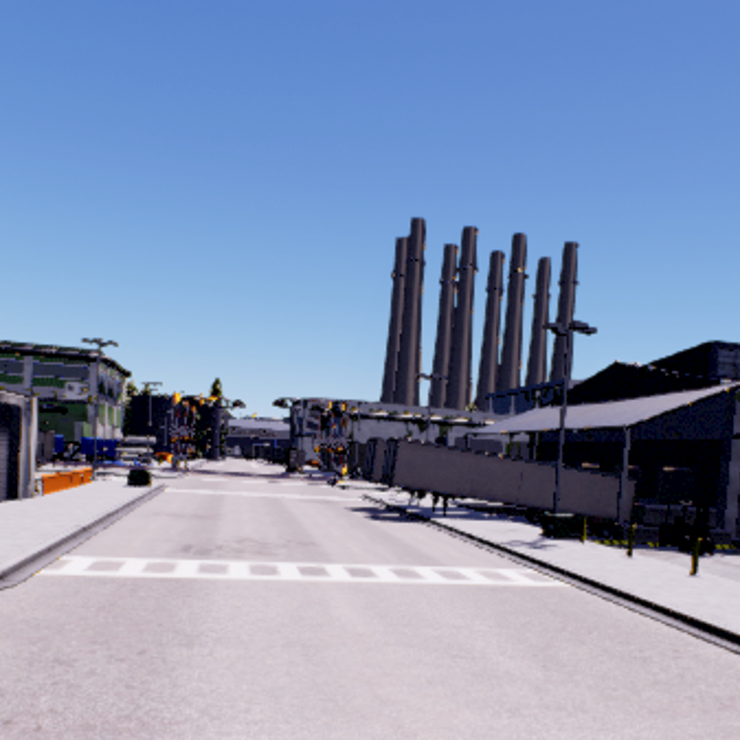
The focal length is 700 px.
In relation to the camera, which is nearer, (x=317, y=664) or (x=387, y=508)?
(x=317, y=664)

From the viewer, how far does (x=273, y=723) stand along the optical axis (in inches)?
327

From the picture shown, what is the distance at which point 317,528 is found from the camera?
3138 cm

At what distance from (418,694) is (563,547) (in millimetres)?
19092

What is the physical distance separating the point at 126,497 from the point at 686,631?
31.7m

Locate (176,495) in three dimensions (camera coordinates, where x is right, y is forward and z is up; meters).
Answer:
(-12.61, 46.17, -8.62)

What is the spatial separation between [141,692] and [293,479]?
228 feet

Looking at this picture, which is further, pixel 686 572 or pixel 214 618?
pixel 686 572

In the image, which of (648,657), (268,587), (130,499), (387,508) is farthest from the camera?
(387,508)

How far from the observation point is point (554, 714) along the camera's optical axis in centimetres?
905

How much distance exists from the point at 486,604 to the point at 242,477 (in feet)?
207

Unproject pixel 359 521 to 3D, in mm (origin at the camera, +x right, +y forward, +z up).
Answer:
(-521, 35728, -8110)

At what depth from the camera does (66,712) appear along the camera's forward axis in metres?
8.39

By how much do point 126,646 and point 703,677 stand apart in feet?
32.6

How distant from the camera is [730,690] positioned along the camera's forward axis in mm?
10495

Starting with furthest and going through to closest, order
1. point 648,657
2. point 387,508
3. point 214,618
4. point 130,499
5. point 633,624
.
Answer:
1. point 387,508
2. point 130,499
3. point 633,624
4. point 214,618
5. point 648,657

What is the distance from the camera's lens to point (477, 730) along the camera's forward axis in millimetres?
8368

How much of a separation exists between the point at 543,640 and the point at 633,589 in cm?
632

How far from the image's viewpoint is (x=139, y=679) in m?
9.75

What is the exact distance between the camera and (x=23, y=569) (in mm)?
17264

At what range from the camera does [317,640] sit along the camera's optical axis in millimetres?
12364

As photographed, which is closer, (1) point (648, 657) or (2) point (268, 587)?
(1) point (648, 657)

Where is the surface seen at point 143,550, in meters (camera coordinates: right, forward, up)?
(-7.13, 21.99, -5.87)
